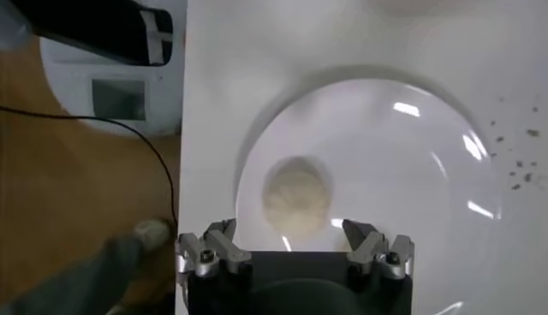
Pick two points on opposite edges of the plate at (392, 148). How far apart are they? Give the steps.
Actual span ~ 31.0 cm
Edges: (258, 140), (495, 230)
Span in pixels = sqrt((495 - 258)**2 + (230 - 140)**2) = 254 px
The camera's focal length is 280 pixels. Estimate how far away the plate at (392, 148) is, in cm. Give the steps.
Distance from the camera = focal length * actual span / span in pixels = 280 * 31.0 / 254 = 34.2 cm
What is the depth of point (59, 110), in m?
1.116
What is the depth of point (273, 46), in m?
0.354
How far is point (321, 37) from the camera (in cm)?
35.2
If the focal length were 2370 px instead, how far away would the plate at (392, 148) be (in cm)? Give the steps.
Distance from the camera = focal length * actual span / span in pixels = 2370 * 31.0 / 254 = 289.3 cm
